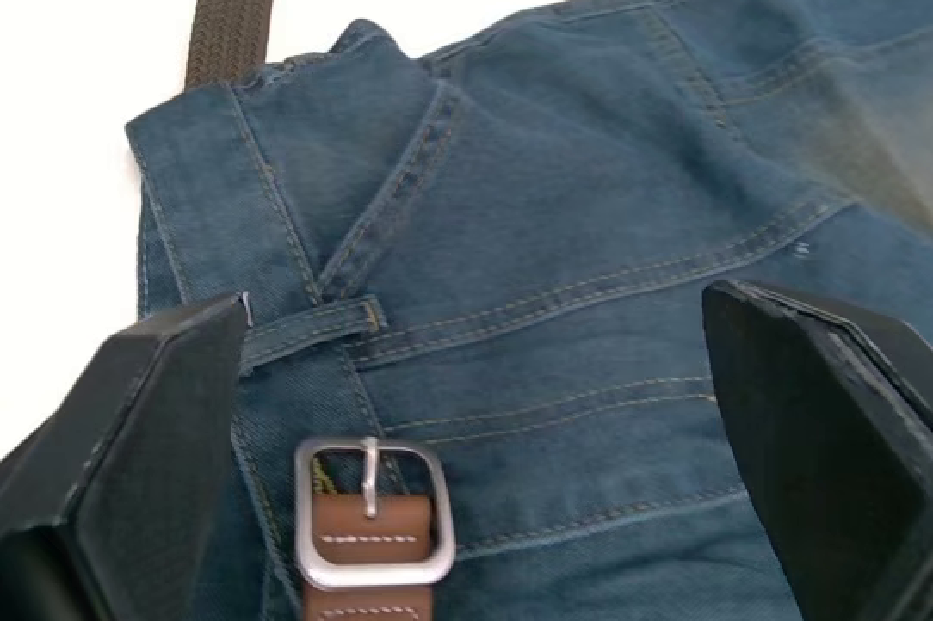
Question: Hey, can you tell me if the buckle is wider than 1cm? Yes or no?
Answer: Yes.

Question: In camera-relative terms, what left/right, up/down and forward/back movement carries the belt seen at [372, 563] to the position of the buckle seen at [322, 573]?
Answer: 1.0cm left / 0.1cm down / 0.4cm back.

